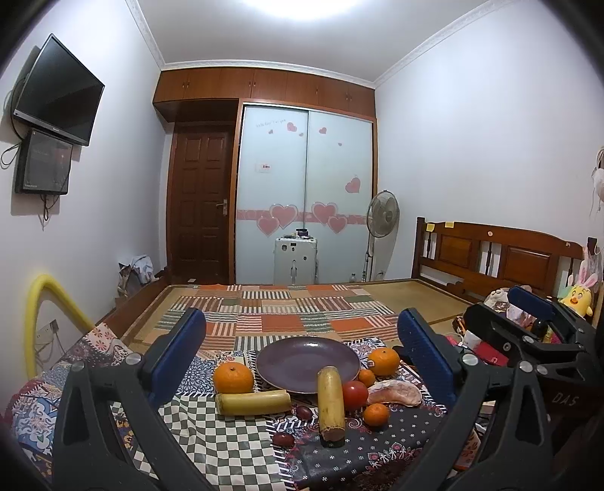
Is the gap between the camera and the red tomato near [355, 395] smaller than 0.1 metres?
nope
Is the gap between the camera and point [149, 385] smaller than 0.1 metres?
yep
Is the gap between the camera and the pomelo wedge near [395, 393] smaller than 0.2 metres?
nope
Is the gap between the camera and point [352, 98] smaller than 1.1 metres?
nope
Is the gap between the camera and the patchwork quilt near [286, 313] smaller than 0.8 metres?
nope
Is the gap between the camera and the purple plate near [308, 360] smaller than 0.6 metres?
yep
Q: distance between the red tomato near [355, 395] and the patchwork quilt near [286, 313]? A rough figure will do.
distance from the red tomato near [355, 395] to the patchwork quilt near [286, 313] is roughly 0.8 metres
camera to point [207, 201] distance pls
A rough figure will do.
From the viewpoint of this photo, point [207, 201] is 2.7 metres away.
